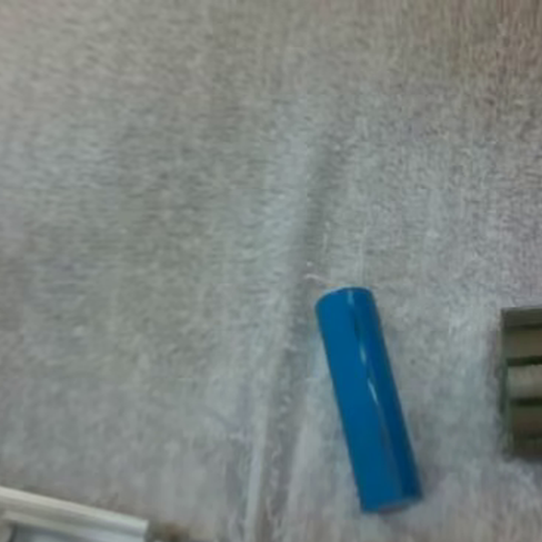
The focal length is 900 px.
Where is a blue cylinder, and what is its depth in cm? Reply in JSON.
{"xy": [347, 318], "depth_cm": 26.3}
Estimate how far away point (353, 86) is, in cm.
30.3
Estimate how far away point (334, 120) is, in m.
0.301
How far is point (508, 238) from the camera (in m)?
0.276
